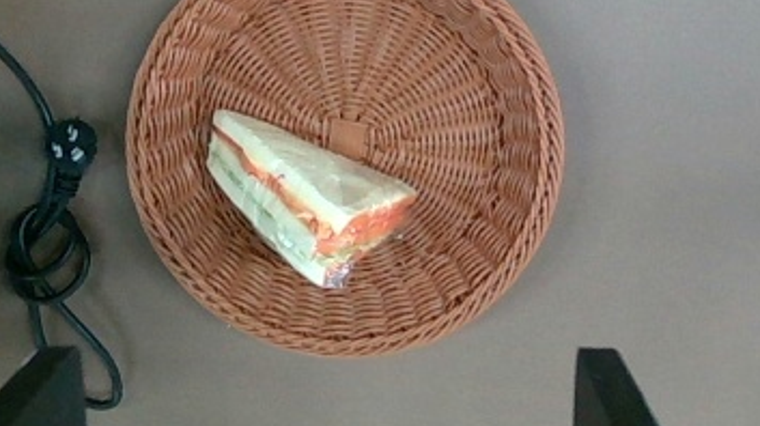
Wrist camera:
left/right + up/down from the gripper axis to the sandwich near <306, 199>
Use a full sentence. To center the sandwich near <306, 199> on the tool axis, the gripper moves 4.2 cm to the left and 6.8 cm down.
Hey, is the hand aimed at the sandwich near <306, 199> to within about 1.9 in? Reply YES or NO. NO.
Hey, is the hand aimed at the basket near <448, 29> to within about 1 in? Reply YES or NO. NO.
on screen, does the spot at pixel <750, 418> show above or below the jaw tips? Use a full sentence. In the picture, the spot at pixel <750, 418> is below the jaw tips.
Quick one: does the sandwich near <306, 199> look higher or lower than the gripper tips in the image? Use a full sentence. The sandwich near <306, 199> is higher in the image.
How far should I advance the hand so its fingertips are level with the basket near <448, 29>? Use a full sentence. Looking down the gripper's axis, the fingertips are behind the basket near <448, 29> by 43.1 cm.
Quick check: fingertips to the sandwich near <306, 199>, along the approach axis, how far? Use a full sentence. The sandwich near <306, 199> lies ahead of the gripper tips, along the gripper axis, by 33.7 cm.
